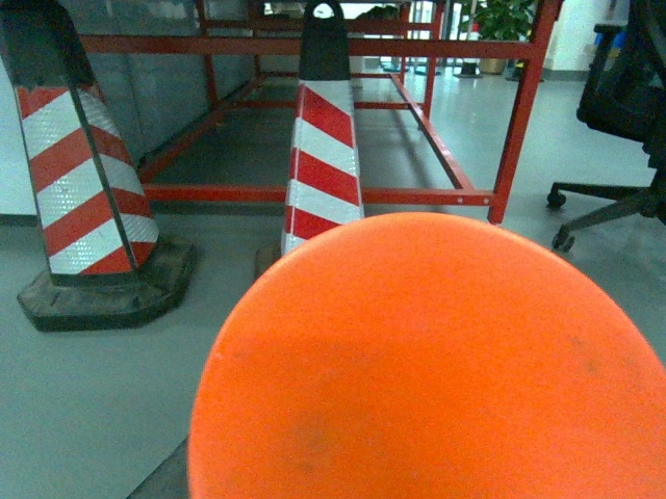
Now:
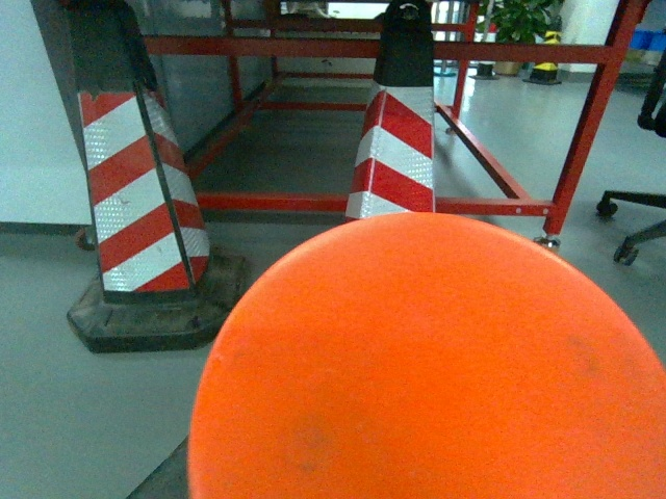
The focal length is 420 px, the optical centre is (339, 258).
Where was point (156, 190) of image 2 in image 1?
[95, 179]
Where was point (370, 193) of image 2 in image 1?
[297, 181]
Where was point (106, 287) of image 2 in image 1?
[53, 270]
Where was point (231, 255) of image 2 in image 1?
[181, 242]
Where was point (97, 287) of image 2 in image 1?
[47, 271]
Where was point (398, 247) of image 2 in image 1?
moved
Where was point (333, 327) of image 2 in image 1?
moved
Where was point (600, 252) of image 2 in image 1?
[543, 240]
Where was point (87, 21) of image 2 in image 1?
[19, 20]
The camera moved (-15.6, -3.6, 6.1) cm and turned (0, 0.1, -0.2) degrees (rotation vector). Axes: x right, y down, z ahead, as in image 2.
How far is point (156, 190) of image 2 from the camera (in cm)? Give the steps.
Match in image 1: (95, 179)
Lens distortion: small
Without the rotation = (95, 179) rotated by (0, -0.1, 0.2) degrees = (94, 178)
Parallax in x = 94 - 156 = -62 px
Pixels from centre = 94 - 339 = -245 px
Depth = (focal length * move right - pixels from centre * move ahead) / parallax = (420 * (-15.6) - (-245) * 6.1) / (-62) = (-6552 - (-1494.5)) / (-62) = -5057.5 / (-62) = 81.6 cm
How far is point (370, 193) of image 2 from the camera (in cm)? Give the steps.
Match in image 1: (297, 181)
Lens distortion: small
Without the rotation = (297, 181) rotated by (0, -0.1, 0.2) degrees = (297, 181)
Parallax in x = 297 - 370 = -73 px
Pixels from centre = 297 - 339 = -42 px
Depth = (focal length * move right - pixels from centre * move ahead) / parallax = (420 * (-15.6) - (-42) * 6.1) / (-73) = (-6552 - (-256.2)) / (-73) = -6295.8 / (-73) = 86.2 cm
